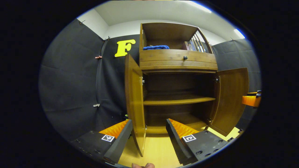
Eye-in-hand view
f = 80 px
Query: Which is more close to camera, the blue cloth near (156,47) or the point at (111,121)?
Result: the blue cloth near (156,47)
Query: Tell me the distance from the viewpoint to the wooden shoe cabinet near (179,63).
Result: 41.4cm
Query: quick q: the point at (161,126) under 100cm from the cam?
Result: yes
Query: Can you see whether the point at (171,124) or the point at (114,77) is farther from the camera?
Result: the point at (114,77)
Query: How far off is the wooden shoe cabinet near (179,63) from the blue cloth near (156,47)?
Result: 21.8cm
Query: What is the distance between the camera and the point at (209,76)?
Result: 46.6cm
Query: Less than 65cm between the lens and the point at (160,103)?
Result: yes
